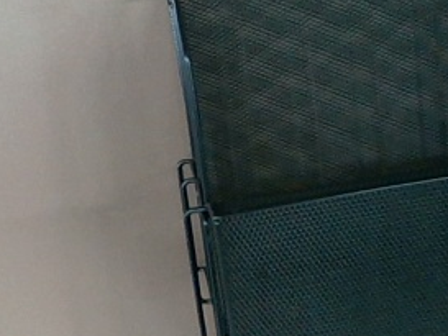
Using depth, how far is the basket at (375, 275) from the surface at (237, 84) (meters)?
I'd say 0.192 meters.
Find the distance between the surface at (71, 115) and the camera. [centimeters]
47.6 centimeters from the camera.
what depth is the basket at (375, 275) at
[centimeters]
Maybe 53.4 centimeters.
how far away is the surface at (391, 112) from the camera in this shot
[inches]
The surface at (391, 112) sits about 20.1 inches away.
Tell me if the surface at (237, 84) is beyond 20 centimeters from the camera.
yep
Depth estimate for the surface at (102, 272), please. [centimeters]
It's 50.6 centimeters away.
